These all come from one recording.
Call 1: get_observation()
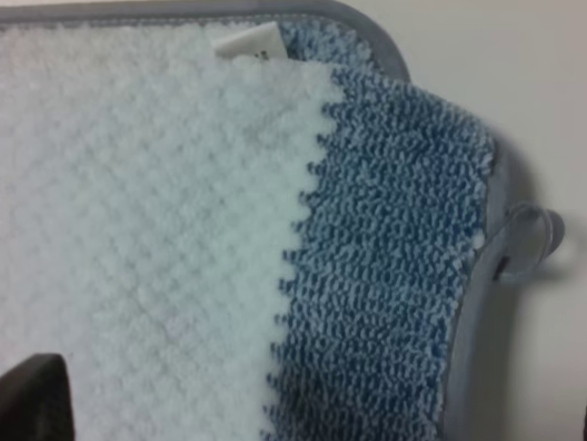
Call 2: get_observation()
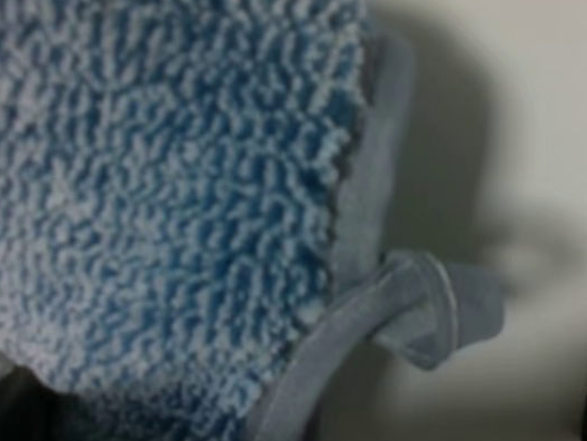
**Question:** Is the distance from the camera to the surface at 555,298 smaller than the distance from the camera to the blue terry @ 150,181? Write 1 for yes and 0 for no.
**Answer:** 0

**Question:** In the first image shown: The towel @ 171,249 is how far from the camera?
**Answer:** Roughly 19.1 centimetres

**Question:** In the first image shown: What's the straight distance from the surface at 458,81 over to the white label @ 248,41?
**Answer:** Roughly 6.5 centimetres

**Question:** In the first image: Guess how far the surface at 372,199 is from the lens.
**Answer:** Roughly 18.2 centimetres

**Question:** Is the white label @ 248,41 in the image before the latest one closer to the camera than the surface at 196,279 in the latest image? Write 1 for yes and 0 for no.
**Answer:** 0

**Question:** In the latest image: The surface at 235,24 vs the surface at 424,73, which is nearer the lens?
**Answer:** The surface at 235,24

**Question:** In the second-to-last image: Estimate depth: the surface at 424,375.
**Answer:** Roughly 17.8 centimetres

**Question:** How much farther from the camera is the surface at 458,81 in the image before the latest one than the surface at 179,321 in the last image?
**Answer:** 12.8 centimetres

